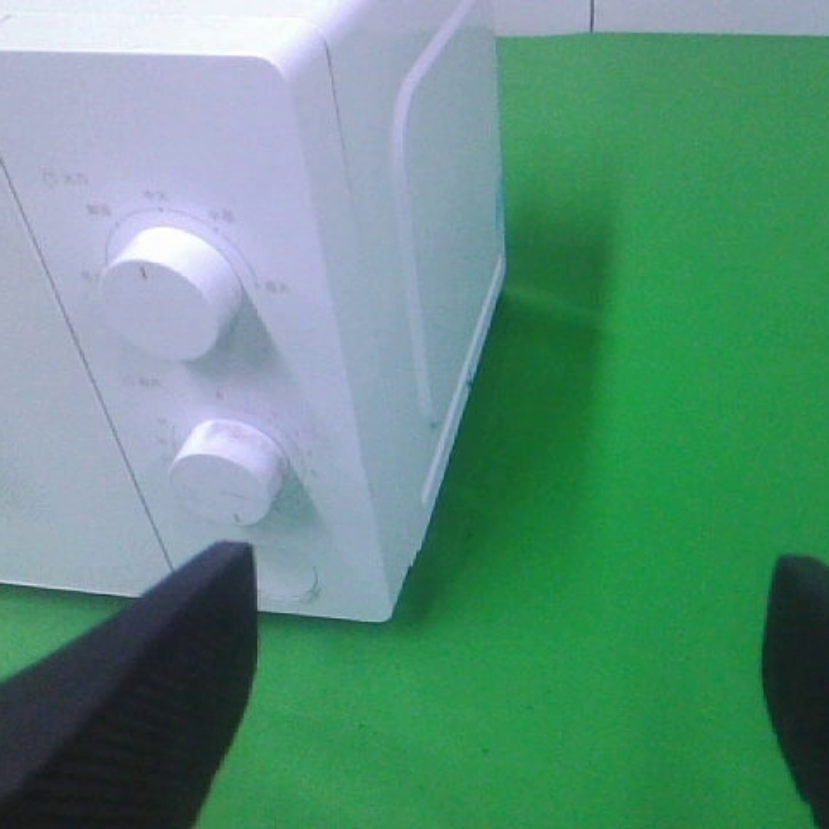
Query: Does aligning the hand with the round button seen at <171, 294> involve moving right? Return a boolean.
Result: False
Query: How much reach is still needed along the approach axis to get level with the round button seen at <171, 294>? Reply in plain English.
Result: Ignoring sideways offset, the round button seen at <171, 294> is ahead of the fingertips along the gripper's pointing direction by 5.7 inches.
